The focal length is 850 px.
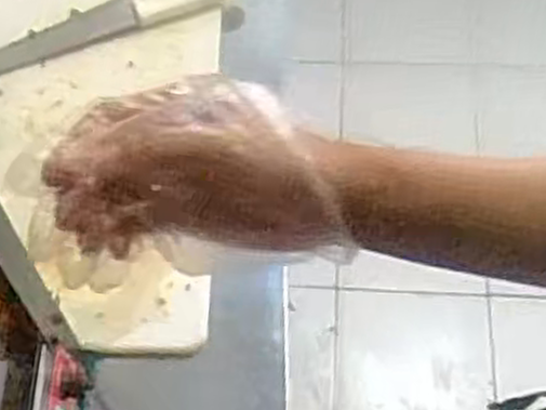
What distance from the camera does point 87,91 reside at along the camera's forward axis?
2.857ft

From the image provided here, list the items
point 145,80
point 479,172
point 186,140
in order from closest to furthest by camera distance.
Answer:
point 186,140 → point 479,172 → point 145,80

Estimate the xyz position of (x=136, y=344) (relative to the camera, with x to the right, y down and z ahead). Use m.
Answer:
(-0.119, 0.122, 0.738)

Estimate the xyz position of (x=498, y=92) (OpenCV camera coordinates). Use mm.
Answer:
(542, -268, 2101)

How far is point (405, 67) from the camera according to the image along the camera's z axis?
1.938 m

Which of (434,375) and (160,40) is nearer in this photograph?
(160,40)

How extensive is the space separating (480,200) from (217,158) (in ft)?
0.502

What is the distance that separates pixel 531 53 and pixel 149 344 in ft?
5.086

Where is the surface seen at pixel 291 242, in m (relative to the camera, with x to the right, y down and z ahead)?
(0.009, 0.019, 0.433)

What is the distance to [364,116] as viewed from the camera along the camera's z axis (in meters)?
2.031

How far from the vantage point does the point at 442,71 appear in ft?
6.557

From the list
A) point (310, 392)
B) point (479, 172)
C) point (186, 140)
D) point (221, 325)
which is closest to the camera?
point (186, 140)

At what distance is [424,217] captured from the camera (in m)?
0.453

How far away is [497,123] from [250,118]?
1.882m

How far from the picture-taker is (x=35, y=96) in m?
0.883

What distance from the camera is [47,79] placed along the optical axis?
34.79 inches

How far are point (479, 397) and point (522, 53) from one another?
871 mm

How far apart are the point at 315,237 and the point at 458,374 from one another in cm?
120.4

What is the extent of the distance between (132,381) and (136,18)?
394mm

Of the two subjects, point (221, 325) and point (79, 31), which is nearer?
point (221, 325)

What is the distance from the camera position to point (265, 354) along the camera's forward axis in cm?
74.6

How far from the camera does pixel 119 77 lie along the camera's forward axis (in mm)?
884

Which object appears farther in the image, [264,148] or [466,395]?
[466,395]
